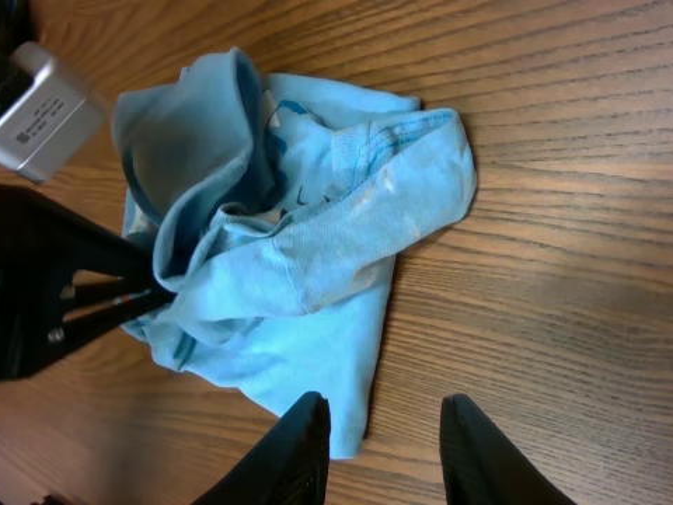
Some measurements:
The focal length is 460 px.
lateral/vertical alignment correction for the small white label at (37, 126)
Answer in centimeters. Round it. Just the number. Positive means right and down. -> -13, -4
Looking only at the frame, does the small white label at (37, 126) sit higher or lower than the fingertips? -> higher
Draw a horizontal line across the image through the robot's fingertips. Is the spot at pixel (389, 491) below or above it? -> below
